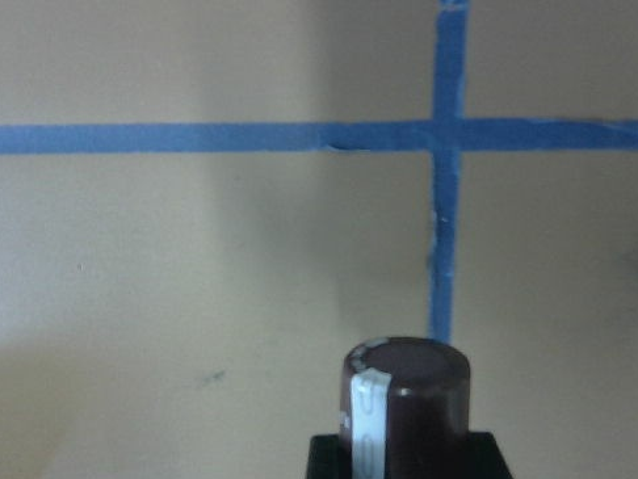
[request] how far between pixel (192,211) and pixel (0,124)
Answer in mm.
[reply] 68 millimeters
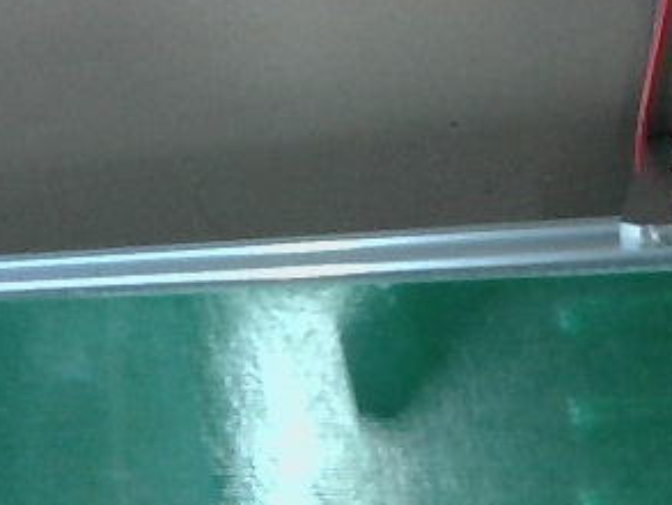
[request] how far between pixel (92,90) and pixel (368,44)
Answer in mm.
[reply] 66 millimeters
